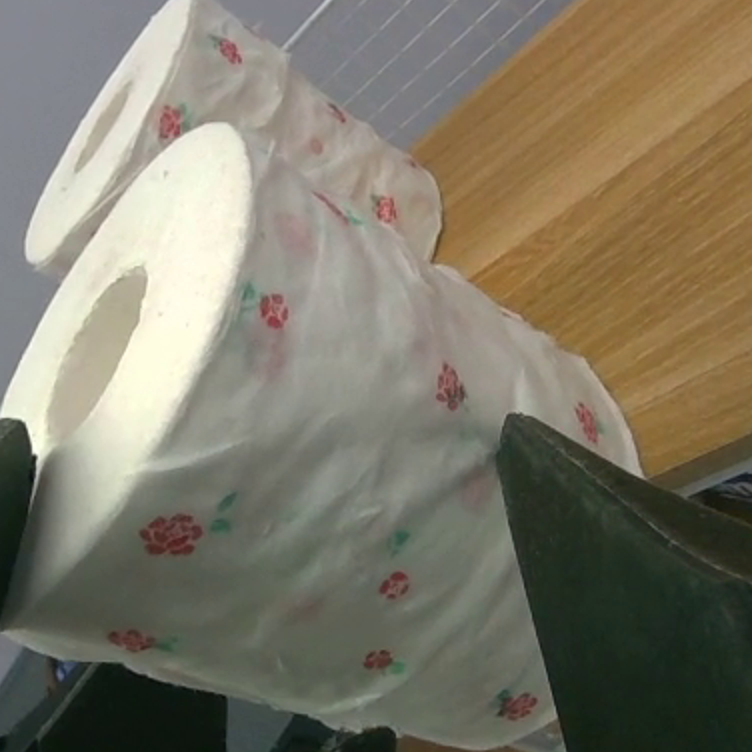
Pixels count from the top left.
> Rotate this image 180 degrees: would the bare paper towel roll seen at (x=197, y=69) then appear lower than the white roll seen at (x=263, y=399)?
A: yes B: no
A
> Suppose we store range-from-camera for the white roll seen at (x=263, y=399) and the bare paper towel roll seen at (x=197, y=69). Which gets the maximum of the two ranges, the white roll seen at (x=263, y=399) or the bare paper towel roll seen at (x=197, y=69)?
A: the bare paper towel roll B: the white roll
A
